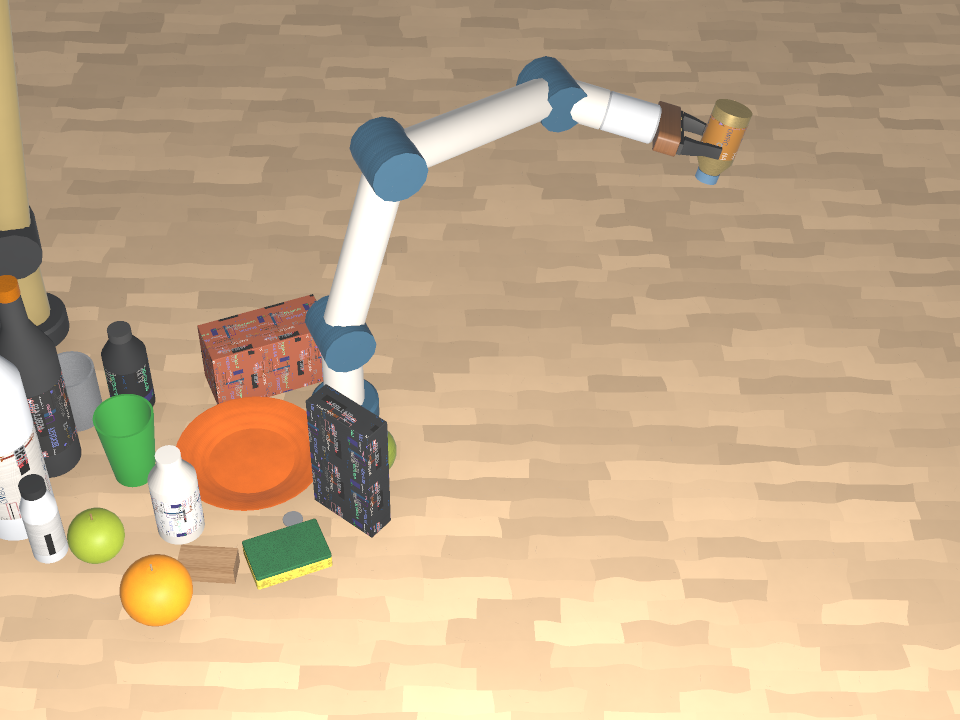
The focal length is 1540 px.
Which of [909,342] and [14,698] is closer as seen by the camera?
[14,698]

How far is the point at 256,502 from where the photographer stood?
6.301ft

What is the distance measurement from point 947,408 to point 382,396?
760mm

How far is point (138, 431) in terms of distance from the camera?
6.160ft

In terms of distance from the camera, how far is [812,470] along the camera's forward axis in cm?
199.3

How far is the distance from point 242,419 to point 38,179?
623 mm

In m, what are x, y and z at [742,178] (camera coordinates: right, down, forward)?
(0.410, -0.284, 2.411)

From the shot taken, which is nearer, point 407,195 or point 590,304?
point 407,195

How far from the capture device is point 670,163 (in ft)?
7.985

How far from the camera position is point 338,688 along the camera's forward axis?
1.752 m

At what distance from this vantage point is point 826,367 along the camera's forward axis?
212.4 centimetres

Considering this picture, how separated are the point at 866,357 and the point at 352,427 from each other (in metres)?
0.775

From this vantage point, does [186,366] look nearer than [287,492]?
No

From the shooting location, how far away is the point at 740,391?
82.24 inches

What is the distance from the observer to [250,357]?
2.001 metres

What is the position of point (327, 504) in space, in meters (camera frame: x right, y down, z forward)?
(-0.191, 0.181, 1.928)

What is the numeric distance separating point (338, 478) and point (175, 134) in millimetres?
840
